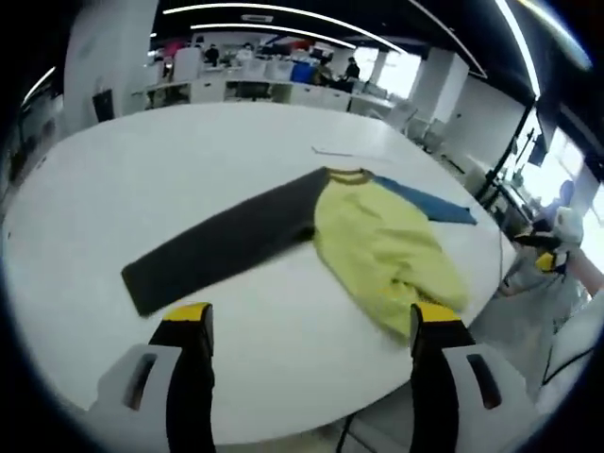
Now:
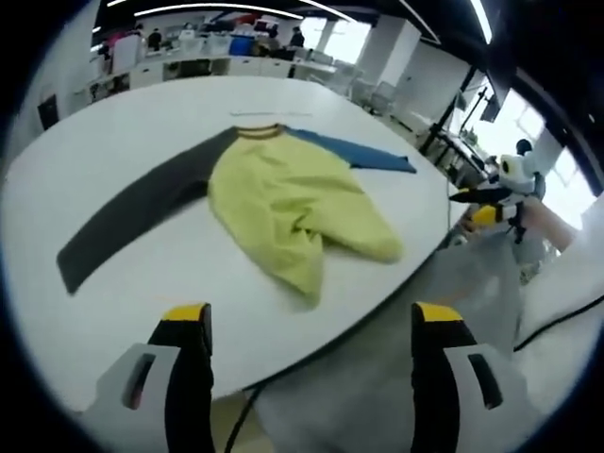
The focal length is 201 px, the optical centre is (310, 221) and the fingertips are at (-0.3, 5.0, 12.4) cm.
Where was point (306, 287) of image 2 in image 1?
[405, 333]
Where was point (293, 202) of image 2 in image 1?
[391, 255]
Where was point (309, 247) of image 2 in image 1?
[408, 299]
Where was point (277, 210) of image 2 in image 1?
[379, 263]
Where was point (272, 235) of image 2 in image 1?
[378, 287]
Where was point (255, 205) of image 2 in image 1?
[361, 256]
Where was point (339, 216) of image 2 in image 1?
[427, 271]
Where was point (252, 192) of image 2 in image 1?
[355, 243]
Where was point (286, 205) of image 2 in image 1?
[385, 258]
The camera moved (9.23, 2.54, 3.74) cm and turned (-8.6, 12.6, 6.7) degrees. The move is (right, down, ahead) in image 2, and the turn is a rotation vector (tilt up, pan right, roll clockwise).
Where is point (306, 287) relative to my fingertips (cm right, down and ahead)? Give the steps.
Same point in image 1: (405, 333)
Lens distortion: too large to triangulate
Depth by eye ~ 21.5 cm
Right of the camera ~ -0.5 cm
Down from the camera ~ 7.4 cm
Offset = (right, down, depth) - fingertips = (-0.5, 7.4, 21.5) - (-0.3, 5.0, 12.4) = (-0.2, 2.4, 9.1) cm
Between the fingers? no
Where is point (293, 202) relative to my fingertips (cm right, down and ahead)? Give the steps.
Same point in image 1: (391, 255)
Lens distortion: too large to triangulate
Depth by eye ~ 30.2 cm
Right of the camera = (x - centre x) * depth / focal length = (293 - 310) * 30.2 / 201 = -2.6 cm
Down from the camera = (y - centre y) * depth / focal length = (202 - 221) * 30.2 / 201 = -2.9 cm
Offset = (right, down, depth) - fingertips = (-2.6, -2.9, 30.2) - (-0.3, 5.0, 12.4) = (-2.3, -7.9, 17.8) cm
Between the fingers? no
